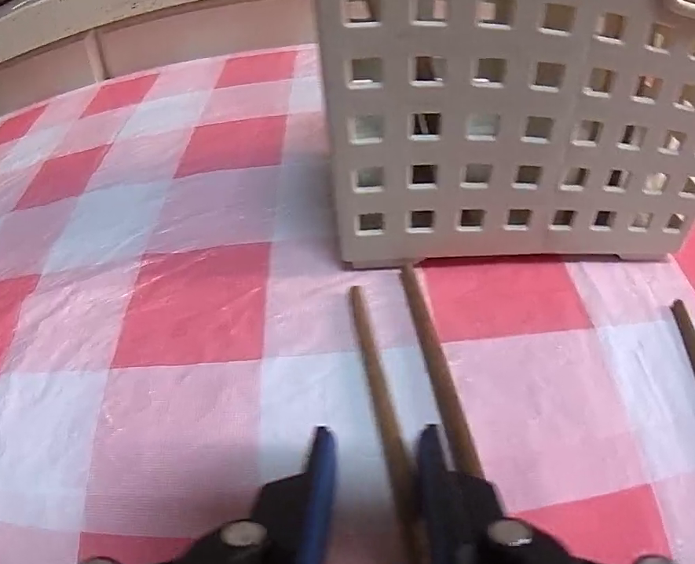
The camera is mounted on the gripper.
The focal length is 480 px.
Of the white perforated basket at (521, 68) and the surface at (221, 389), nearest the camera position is the white perforated basket at (521, 68).
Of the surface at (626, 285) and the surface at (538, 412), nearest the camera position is the surface at (538, 412).
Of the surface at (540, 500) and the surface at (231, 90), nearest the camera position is the surface at (540, 500).
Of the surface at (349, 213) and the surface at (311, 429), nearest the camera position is the surface at (311, 429).
